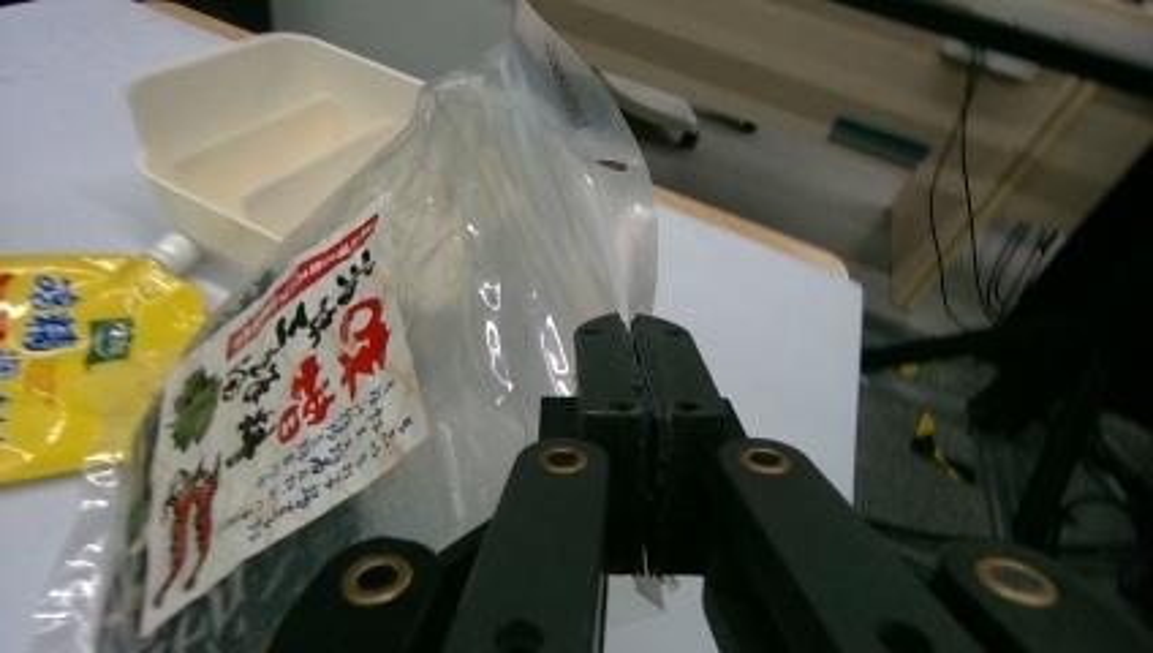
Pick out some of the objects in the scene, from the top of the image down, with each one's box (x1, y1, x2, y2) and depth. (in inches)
- cream plastic container: [128, 33, 421, 267], 14.1 in
- yellow spout pouch: [0, 256, 207, 484], 11.6 in

